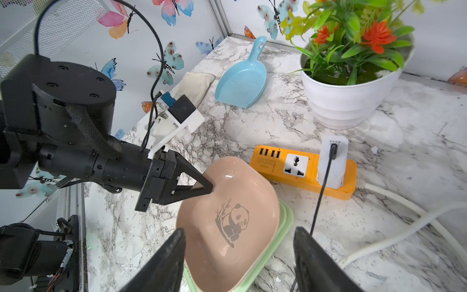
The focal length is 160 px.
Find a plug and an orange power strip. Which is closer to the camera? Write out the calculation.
Plug: at (334, 183), depth: about 21.4 cm
Orange power strip: at (268, 159), depth: about 28.5 cm
Compare the depths: 21.4 < 28.5
Closer to the camera: plug
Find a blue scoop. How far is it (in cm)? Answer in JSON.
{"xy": [242, 82], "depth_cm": 45.2}
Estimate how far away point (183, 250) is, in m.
0.095
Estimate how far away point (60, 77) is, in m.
0.130
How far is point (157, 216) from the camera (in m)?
0.356
